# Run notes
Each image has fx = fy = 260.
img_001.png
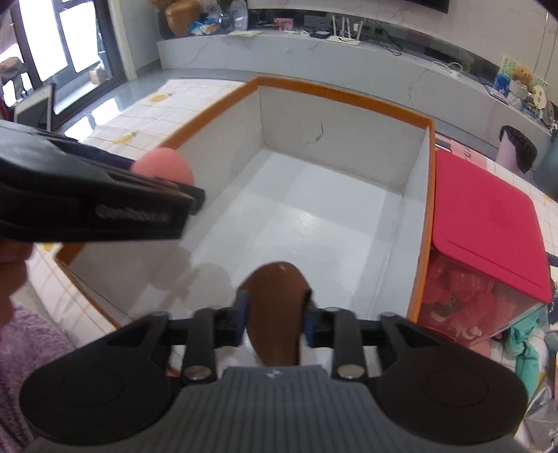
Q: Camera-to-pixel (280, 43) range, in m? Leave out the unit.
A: 1.36
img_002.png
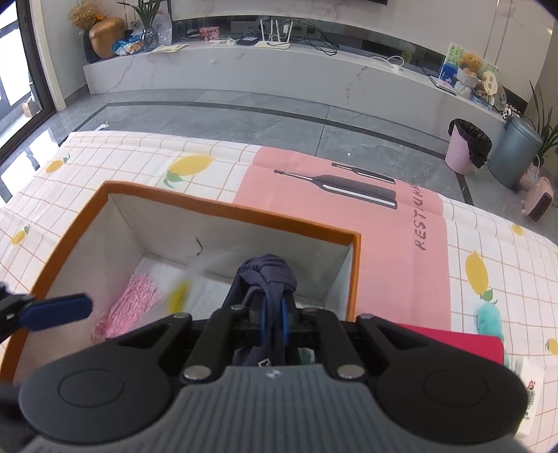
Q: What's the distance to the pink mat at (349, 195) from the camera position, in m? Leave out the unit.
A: 0.33
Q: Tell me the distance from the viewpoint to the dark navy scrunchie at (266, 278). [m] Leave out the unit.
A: 0.14
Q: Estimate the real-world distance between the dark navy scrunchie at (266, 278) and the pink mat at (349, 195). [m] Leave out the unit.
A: 0.23
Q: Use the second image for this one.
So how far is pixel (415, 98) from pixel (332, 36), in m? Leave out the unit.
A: 0.64
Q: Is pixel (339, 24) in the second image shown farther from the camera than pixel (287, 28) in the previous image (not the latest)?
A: no
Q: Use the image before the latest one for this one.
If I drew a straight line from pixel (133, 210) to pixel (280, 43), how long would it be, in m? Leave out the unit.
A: 1.77
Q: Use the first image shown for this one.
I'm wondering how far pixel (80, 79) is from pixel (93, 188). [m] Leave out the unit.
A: 3.17
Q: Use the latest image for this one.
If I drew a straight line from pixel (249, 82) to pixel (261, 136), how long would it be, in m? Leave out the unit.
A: 0.52
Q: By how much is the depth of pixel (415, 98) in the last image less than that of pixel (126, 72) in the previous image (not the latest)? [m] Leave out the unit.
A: 0.64
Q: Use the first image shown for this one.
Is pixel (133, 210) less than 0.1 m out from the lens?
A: yes
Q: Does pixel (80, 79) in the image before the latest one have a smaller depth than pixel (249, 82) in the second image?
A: no
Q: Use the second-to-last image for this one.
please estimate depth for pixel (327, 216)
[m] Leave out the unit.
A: 0.28
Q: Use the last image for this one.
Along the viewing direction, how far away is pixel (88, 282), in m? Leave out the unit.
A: 0.19
